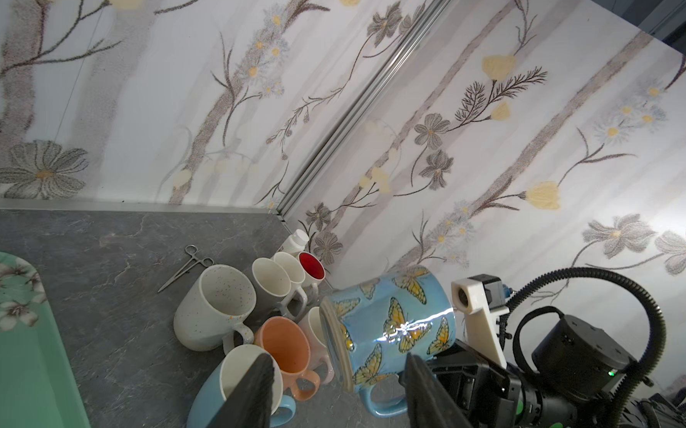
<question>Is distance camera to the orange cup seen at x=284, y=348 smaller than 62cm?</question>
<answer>Yes.</answer>
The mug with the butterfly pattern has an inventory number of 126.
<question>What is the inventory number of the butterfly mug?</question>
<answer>126</answer>
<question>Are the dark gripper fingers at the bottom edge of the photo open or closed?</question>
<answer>Open, with a gap between them</answer>
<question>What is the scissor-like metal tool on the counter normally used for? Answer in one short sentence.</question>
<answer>It is normally used for gripping, clamping or cutting things.</answer>
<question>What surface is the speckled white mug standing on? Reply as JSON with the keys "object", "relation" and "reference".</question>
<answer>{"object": "speckled white mug", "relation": "on", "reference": "grey countertop"}</answer>
